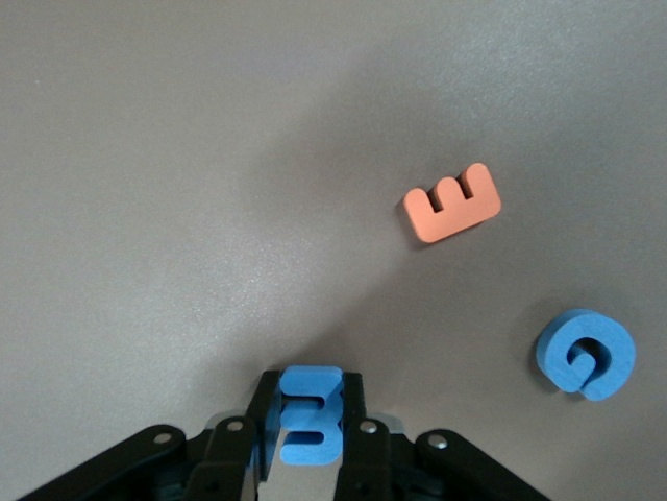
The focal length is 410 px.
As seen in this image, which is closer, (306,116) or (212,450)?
(212,450)

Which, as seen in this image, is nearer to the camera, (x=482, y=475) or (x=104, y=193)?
(x=482, y=475)

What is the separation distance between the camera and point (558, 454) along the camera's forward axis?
0.522ft

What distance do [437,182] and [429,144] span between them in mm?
14

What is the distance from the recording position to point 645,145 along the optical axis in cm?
15.0

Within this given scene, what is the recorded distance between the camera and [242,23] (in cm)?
15.2

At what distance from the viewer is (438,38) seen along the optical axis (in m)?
0.15

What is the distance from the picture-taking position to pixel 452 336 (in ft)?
0.52

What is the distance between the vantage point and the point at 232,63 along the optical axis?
15.3 cm

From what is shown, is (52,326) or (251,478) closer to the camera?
(251,478)

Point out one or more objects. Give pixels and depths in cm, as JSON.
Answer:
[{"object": "blue letter", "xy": [312, 412], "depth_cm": 14.6}]

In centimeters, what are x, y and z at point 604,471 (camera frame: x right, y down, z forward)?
(10.7, 8.6, 15.9)

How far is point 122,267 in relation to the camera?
0.16 metres

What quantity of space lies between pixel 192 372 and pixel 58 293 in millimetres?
62

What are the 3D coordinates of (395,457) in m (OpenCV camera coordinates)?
(0.016, 0.055, 0.110)

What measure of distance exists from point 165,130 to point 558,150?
15.0 cm

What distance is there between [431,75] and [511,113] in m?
0.03

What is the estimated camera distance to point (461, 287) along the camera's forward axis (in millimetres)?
156
